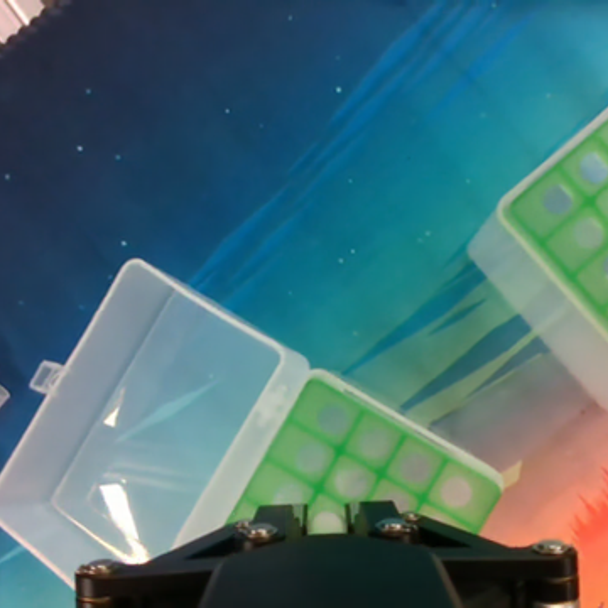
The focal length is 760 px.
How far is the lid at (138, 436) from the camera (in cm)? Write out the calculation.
Real span ≈ 15.6 cm
Edges: (57, 572), (217, 307)
Span in the image = √((217 - 57)² + (572 - 307)²) = 310 px
Depth = focal length · real span / span in the image = 760 · 15.6 / 310 = 38.2 cm
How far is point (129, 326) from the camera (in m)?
0.383
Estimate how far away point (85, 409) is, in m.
0.393
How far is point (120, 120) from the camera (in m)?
0.429
